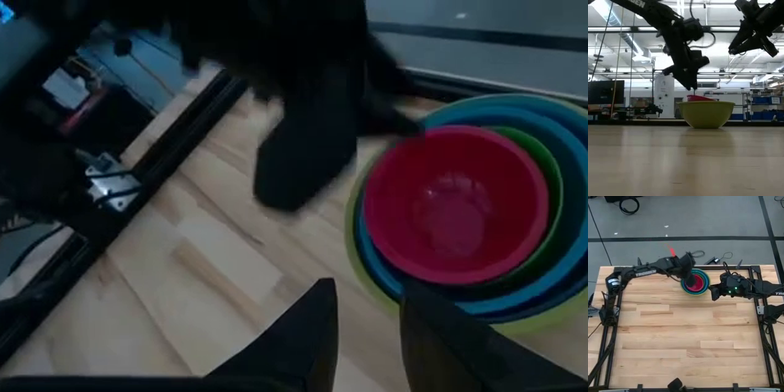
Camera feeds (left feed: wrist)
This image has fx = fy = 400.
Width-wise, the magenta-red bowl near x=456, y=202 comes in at 12.8 centimeters.
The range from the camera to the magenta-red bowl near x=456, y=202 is 31.2 centimeters.
